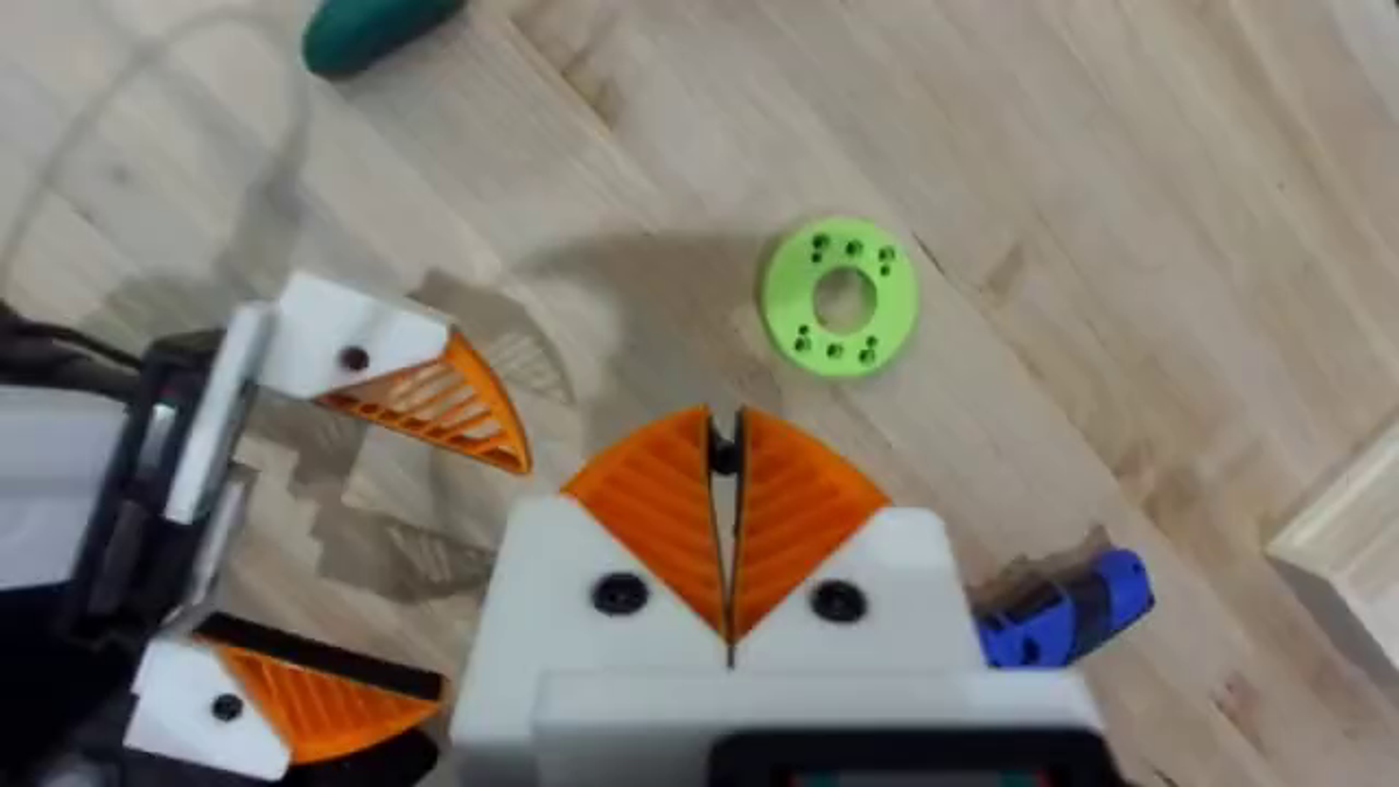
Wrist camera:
Prompt: Of the small dark screw at (619, 591) and the bright green disc, which is a longer way from the camera?
Response: the bright green disc

Prompt: Teleop here, how wide is the bright green disc so I can set the jaws, in m?
Response: 0.088 m

